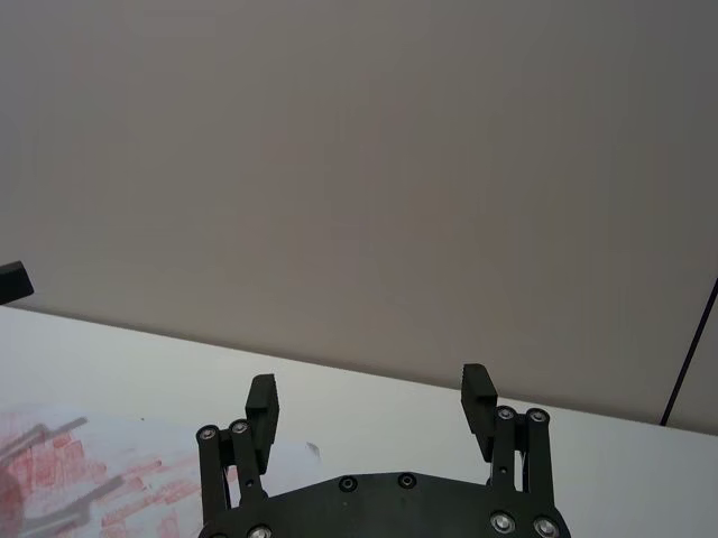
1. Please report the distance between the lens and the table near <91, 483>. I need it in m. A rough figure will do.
0.33 m
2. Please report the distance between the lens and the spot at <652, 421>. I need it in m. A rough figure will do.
0.39 m
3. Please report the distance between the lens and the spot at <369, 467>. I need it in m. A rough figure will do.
0.35 m
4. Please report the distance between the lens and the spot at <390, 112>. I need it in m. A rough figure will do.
0.34 m
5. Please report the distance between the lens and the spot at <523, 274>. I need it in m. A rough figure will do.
0.36 m
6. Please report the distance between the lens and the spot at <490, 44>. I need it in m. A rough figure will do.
0.30 m
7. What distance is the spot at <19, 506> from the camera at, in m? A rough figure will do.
0.31 m
